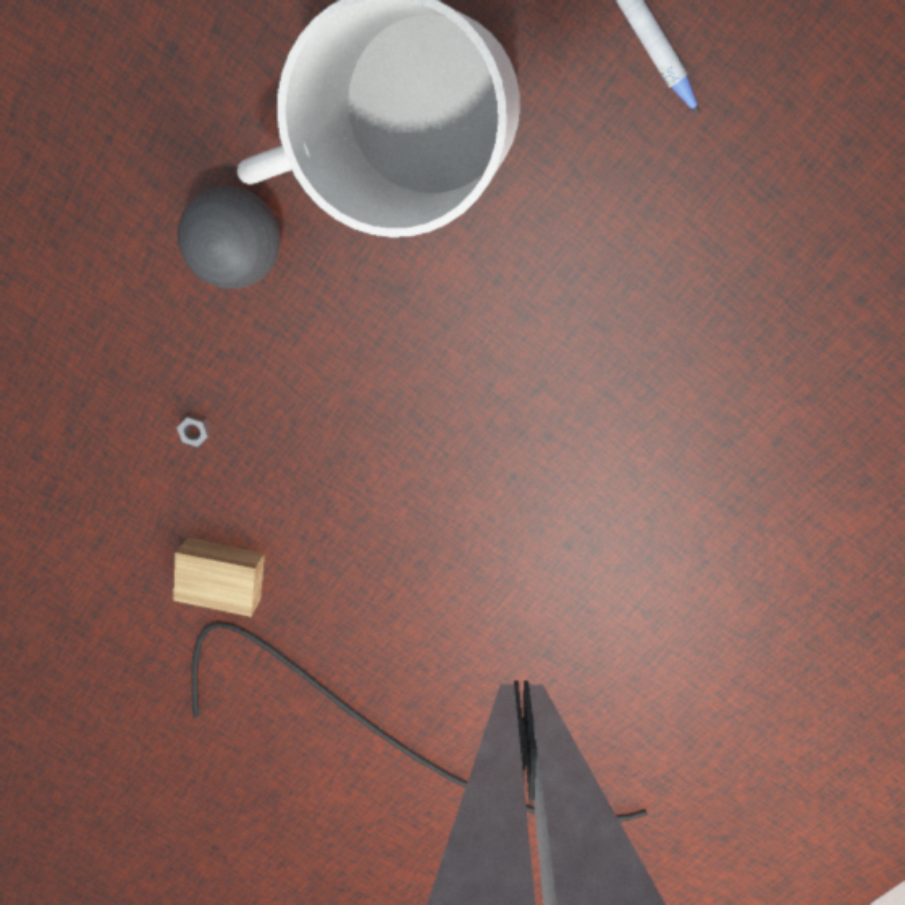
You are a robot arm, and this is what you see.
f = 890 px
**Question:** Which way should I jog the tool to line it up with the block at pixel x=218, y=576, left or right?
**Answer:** left

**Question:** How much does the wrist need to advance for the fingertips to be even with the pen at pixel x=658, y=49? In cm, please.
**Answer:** 32.2

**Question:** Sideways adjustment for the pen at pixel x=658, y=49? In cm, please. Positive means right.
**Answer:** +7.9

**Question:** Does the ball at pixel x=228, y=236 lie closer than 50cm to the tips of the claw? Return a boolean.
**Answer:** True

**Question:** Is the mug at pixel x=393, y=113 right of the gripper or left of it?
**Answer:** left

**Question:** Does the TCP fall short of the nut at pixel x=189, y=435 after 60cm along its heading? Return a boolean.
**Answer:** False

